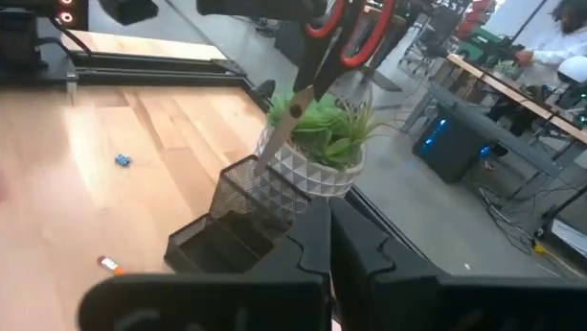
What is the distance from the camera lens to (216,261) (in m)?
0.328

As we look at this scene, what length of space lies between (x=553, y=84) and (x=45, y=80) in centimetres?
329.0

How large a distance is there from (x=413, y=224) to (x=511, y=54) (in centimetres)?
194.5

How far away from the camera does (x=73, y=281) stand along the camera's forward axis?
0.895 ft

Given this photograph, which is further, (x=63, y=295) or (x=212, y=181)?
(x=212, y=181)

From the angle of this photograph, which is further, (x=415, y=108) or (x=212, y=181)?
(x=415, y=108)

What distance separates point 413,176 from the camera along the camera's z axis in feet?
8.636

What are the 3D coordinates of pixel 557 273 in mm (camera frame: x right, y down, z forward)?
(1987, 814, 2294)

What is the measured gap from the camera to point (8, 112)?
15.09 inches

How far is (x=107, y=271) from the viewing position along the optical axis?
29.1 centimetres

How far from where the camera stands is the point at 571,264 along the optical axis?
2.446 meters

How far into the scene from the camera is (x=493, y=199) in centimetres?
280.7

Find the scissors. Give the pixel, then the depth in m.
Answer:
[331, 39], 0.228 m

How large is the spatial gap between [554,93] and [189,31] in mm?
3325

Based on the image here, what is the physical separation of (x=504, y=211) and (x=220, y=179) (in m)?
3.089

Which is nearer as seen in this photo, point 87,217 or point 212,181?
point 87,217

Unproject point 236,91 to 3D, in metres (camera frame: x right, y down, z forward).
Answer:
(-0.121, -0.155, 0.656)

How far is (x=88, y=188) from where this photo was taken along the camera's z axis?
13.67 inches
